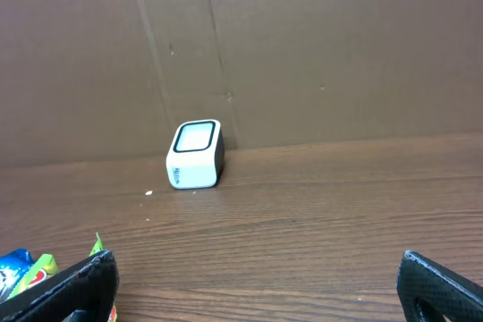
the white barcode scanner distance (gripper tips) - 42.1 centimeters
